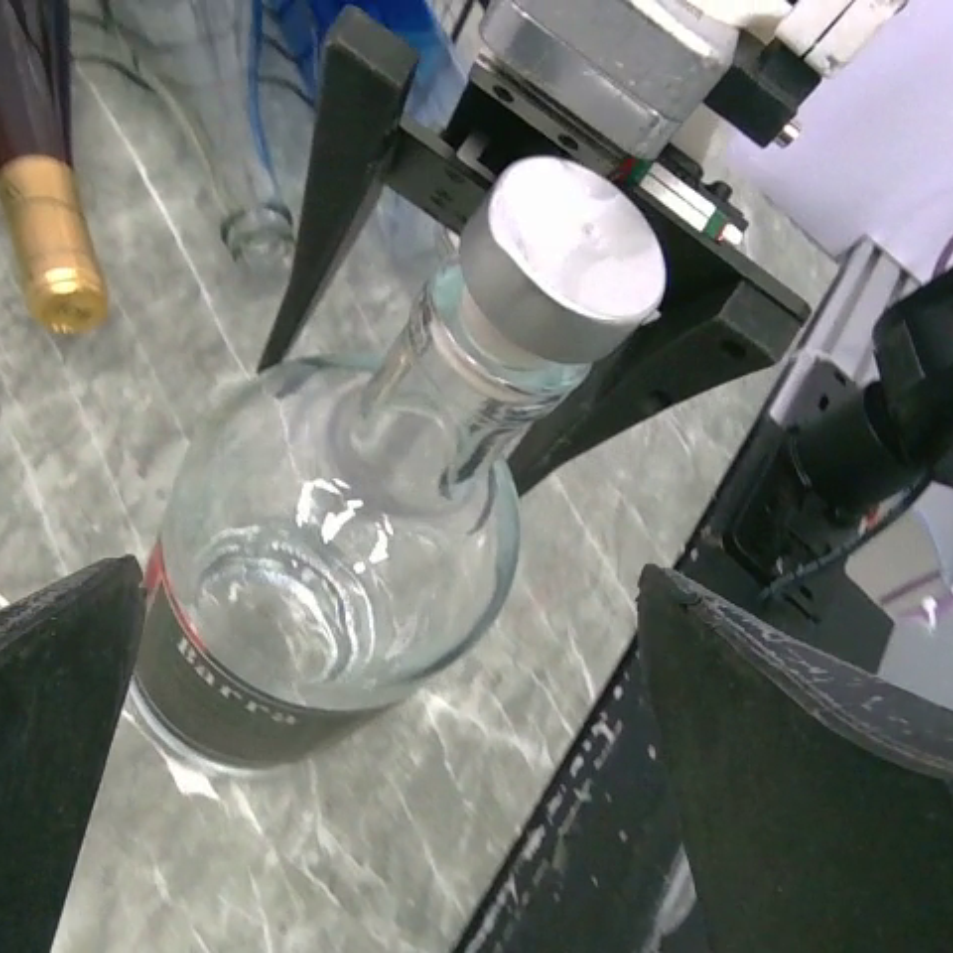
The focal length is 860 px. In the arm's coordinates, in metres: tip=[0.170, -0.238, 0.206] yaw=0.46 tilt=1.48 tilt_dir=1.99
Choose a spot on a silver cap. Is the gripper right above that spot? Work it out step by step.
Silver cap: pixel (562, 259)
Spot straight below the gripper: (259, 725)
Error right in the picture ~ 0.008 m
Error up in the picture ~ 0.035 m
Picture right, in the arm's axes = (cos(yaw), sin(yaw)) = (cos(0.46), sin(0.46)) = (0.896, 0.444)
Picture up, in the arm's axes = (-sin(yaw), cos(yaw)) = (-0.444, 0.896)
Move = error right * picture right + error up * picture up = 0.008 * (0.896, 0.444) + 0.035 * (-0.444, 0.896) = (-0.008, 0.035) m
New position = tip + move = (0.170, -0.238) + (-0.008, 0.035) = (0.162, -0.203) m
Length of the move = sqrt((-0.008)**2 + 0.035**2) = 0.036 m
Lined up (within 0.02 m)? 0.036 >= 0.02, so no
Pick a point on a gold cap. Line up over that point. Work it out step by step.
Gold cap: pixel (64, 292)
Spot straight below the gripper: (259, 725)
Error right in the picture ~ -0.079 m
Error up in the picture ~ 0.153 m
Picture right, in the arm's axes = (cos(yaw), sin(yaw)) = (cos(0.46), sin(0.46)) = (0.896, 0.444)
Picture up, in the arm's axes = (-sin(yaw), cos(yaw)) = (-0.444, 0.896)
Move = error right * picture right + error up * picture up = -0.079 * (0.896, 0.444) + 0.153 * (-0.444, 0.896) = (-0.139, 0.102) m
New position = tip + move = (0.170, -0.238) + (-0.139, 0.102) = (0.031, -0.136) m
Length of the move = sqrt((-0.139)**2 + 0.102**2) = 0.172 m
Lined up before moving (within 0.02 m)? 0.172 >= 0.02, so no
